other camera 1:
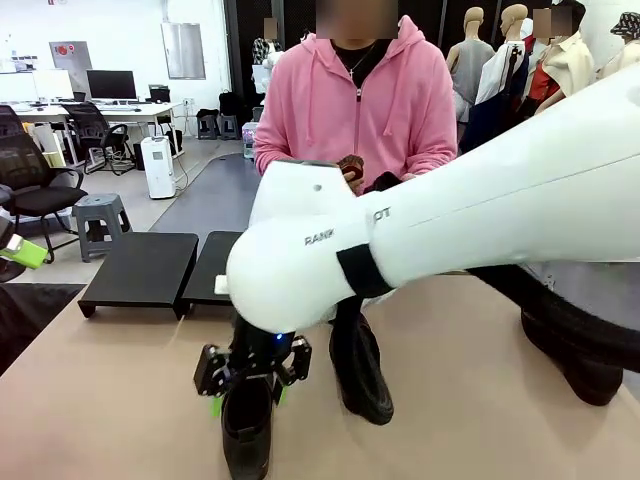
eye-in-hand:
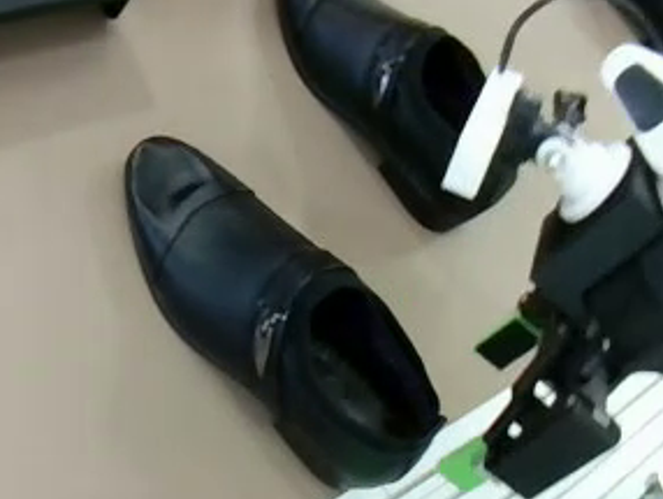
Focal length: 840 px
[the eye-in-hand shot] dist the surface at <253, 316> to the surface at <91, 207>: 143 millimeters
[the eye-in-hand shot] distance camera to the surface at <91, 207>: 548 millimeters
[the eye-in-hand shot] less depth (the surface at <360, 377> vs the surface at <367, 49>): The surface at <360, 377>
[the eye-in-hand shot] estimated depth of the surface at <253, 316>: 495 millimeters
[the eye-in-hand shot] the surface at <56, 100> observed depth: 569 millimeters
